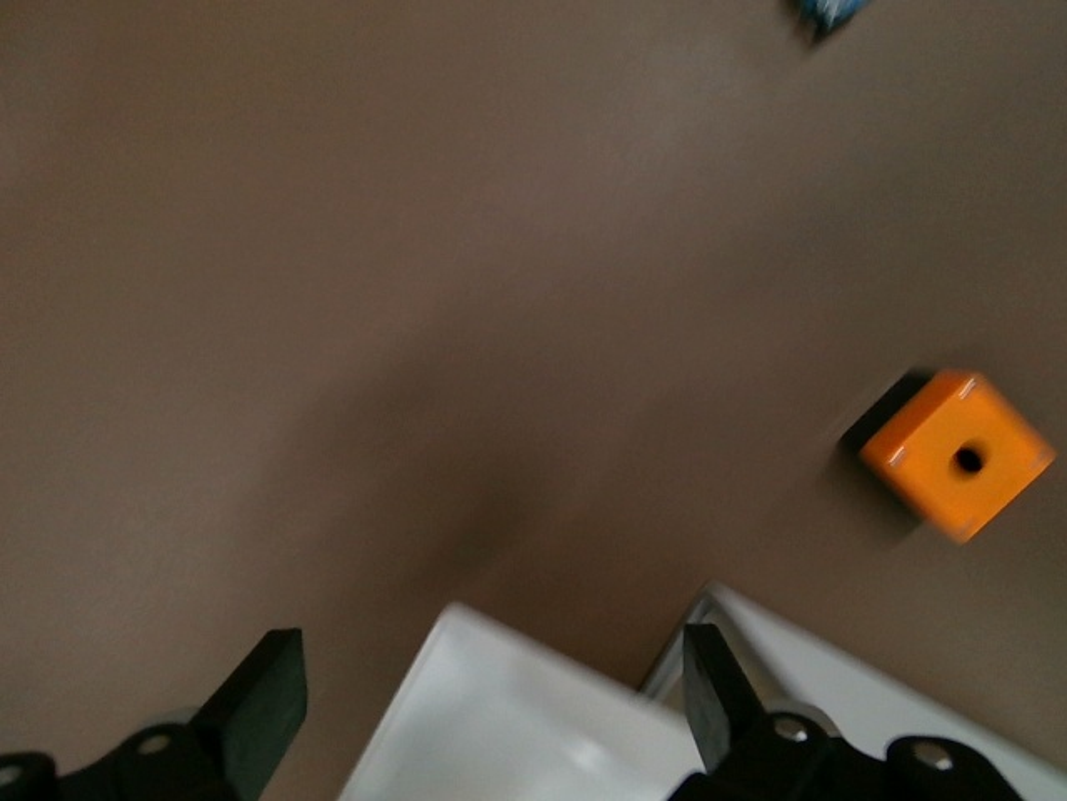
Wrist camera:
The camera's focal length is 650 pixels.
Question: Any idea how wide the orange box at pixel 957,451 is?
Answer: About 8.5 centimeters.

